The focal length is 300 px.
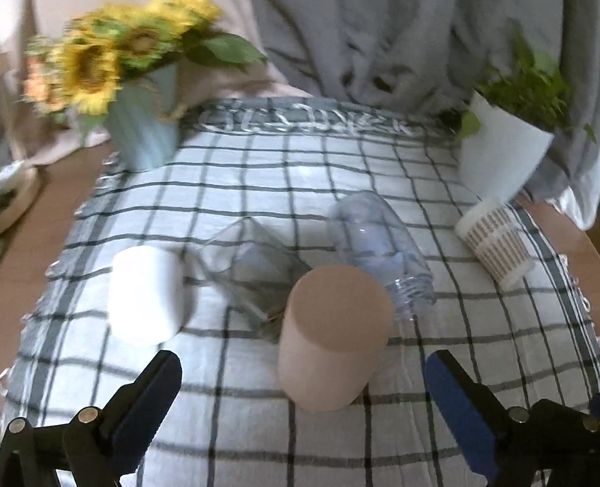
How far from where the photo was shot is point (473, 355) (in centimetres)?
23.5

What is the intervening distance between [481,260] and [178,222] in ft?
1.188

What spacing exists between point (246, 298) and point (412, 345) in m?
0.153

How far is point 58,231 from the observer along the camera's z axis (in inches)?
12.99

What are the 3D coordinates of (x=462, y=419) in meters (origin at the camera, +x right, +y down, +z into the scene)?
(0.050, 0.053, 0.070)

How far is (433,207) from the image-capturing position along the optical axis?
0.380 metres

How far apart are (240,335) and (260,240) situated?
8.5 centimetres

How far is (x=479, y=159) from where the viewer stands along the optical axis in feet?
1.240

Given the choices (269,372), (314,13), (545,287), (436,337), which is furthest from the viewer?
(314,13)

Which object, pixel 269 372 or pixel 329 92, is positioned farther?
pixel 329 92

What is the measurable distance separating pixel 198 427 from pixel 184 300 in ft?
0.399

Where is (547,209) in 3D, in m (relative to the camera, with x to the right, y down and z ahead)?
(0.477, -0.078, 0.426)

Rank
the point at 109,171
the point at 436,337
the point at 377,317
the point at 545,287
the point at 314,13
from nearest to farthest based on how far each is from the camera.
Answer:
1. the point at 377,317
2. the point at 436,337
3. the point at 545,287
4. the point at 314,13
5. the point at 109,171

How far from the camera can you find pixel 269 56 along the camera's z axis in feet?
1.589

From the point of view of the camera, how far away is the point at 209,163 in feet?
1.395

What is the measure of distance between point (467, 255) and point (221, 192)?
0.321 m

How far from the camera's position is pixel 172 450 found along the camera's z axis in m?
0.172

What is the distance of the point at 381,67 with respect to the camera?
435 mm

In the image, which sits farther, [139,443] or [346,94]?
[346,94]

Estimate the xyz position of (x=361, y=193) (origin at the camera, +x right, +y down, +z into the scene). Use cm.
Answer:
(5.9, -4.8, 28.0)

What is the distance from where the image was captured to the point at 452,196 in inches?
15.80

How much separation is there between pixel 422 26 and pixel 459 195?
0.271 m

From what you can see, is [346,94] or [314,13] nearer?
[314,13]
